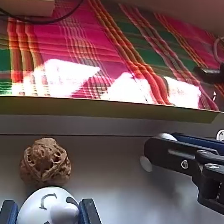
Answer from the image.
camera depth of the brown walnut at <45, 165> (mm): 130
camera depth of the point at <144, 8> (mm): 484
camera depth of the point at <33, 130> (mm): 163
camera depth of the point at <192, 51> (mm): 412
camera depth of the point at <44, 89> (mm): 207
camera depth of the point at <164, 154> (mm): 166
